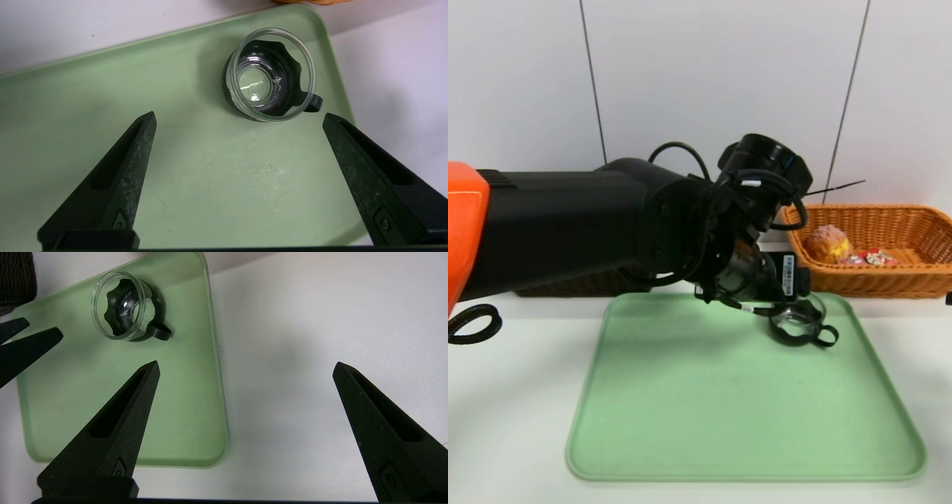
> Quick one: point (357, 88) nearer the lens than point (279, 217)?
[A] Yes
[B] No
[B]
> In this image, is the green tray at (174, 181) over 10 cm away from the camera?
[A] Yes
[B] No
[A]
> If you stretched a string from the green tray at (174, 181) straight to the black handle at (315, 103), how long would it be?
[A] 10.5 cm
[B] 14.8 cm
[B]
> How far is point (52, 134) from me, looking through this camera?
[A] 8.5 cm
[B] 3.9 cm
[C] 1.8 cm
[D] 18.6 cm
[D]
> Could you estimate how far the black handle at (315, 103) is from the camera?
[A] 41.9 cm
[B] 20.7 cm
[B]
> How far would I have to move to get from point (357, 88) to point (279, 217) in a straight line?
[A] 8.0 cm
[B] 18.0 cm
[C] 12.0 cm
[D] 5.3 cm
[B]
> Need the farther of point (23, 114) and point (236, 12) from the camera.
[A] point (23, 114)
[B] point (236, 12)
[B]
